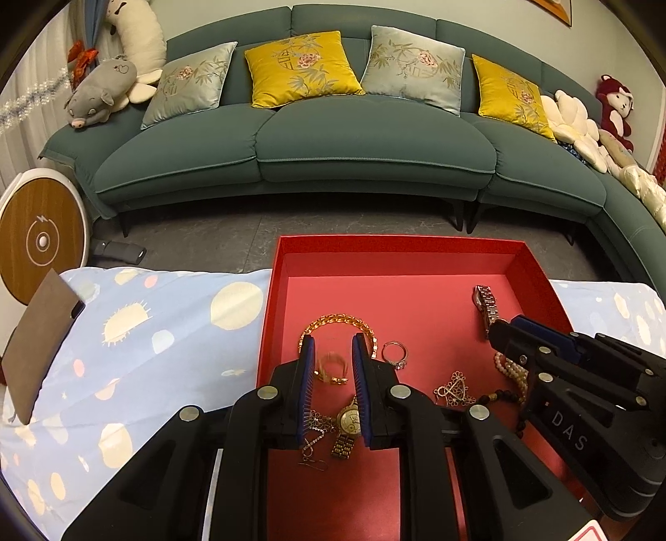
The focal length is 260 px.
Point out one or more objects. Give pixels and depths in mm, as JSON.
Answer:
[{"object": "gold watch", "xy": [349, 421], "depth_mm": 145}]

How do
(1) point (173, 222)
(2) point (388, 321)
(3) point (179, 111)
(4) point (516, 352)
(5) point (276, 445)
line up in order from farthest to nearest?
1. (1) point (173, 222)
2. (3) point (179, 111)
3. (2) point (388, 321)
4. (4) point (516, 352)
5. (5) point (276, 445)

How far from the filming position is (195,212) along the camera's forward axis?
3.252 feet

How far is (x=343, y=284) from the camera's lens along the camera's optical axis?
233 millimetres

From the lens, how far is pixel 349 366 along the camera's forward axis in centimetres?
18.4

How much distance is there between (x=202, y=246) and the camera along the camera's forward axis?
0.850 meters

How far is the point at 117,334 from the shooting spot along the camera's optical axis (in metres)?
0.187

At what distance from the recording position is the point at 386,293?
0.228 meters

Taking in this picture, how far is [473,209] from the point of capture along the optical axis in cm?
83.6

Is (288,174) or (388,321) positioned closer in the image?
(388,321)

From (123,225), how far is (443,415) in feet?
4.347

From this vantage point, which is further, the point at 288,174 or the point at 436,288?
the point at 288,174

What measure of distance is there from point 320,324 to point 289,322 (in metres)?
0.025

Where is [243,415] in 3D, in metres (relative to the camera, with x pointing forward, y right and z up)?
(0.062, -0.025, -0.038)

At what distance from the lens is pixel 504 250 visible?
218mm

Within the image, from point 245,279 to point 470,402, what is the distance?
0.731 ft

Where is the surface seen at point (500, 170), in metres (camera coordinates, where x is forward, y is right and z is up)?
(0.619, 0.507, 0.333)

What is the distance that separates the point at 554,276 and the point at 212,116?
4.673ft
